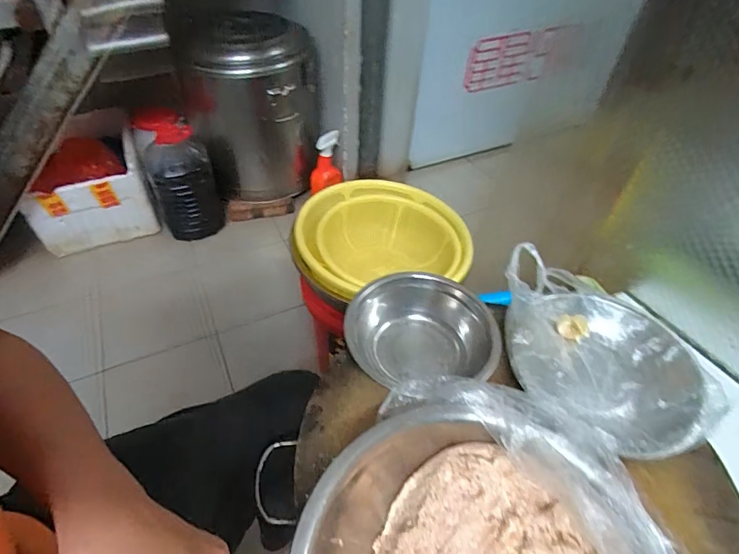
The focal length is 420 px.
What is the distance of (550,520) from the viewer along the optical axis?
32.9 centimetres

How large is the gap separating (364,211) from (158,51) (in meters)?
0.783

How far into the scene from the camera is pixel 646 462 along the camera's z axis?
0.432m

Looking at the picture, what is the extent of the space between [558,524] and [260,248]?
1394 millimetres

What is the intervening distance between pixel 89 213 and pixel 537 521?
5.052 feet

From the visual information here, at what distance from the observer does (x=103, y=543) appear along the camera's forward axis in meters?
0.211

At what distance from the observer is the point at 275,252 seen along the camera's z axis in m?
1.578

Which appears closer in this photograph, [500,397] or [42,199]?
[500,397]

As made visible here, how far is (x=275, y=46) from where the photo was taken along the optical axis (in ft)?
4.074

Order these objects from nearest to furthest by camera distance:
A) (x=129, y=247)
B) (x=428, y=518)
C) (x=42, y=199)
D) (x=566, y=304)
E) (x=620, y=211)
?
(x=428, y=518), (x=566, y=304), (x=620, y=211), (x=42, y=199), (x=129, y=247)

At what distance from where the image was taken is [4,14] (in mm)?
1059

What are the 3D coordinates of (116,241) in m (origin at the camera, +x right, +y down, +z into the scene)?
(-0.925, -0.131, 1.463)

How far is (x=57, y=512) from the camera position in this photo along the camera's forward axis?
0.220 metres

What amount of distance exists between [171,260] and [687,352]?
1534mm

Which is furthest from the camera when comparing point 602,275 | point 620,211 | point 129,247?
point 129,247

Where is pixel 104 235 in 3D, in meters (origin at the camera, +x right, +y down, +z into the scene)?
(-0.946, -0.149, 1.428)

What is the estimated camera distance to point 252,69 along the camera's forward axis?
1253 millimetres

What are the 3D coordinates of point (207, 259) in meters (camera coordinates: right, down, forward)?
(-0.618, -0.065, 1.552)

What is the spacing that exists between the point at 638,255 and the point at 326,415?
51.1 centimetres

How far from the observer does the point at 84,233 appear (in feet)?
4.609

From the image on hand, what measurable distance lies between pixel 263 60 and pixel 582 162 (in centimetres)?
134.1

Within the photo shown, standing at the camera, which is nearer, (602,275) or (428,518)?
(428,518)

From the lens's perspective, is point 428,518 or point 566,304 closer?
point 428,518
